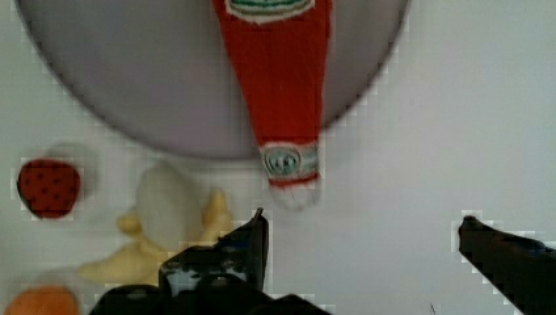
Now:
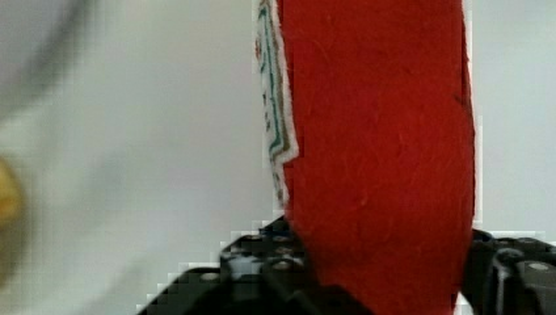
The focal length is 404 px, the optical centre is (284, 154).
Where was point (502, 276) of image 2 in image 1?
on the gripper
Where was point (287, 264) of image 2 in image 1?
on the gripper
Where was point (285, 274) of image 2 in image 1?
on the gripper
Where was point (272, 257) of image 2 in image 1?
on the gripper
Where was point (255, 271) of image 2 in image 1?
on the gripper
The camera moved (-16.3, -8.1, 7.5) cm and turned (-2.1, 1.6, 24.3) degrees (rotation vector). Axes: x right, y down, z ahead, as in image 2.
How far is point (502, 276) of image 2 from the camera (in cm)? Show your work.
Same point in image 1: it moves with the camera, so can't triangulate
Estimated depth ~ 11.5 cm
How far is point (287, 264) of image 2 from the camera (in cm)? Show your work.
Same point in image 1: it moves with the camera, so can't triangulate
Estimated depth ~ 11.0 cm
